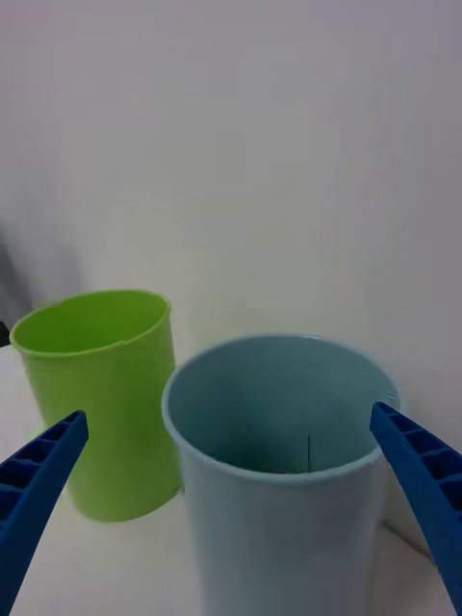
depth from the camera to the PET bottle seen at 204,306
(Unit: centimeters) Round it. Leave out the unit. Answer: can't see any PET bottle
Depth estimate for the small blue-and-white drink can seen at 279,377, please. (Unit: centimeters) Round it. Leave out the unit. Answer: not visible
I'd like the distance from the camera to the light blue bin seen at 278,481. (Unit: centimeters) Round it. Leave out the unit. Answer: 19
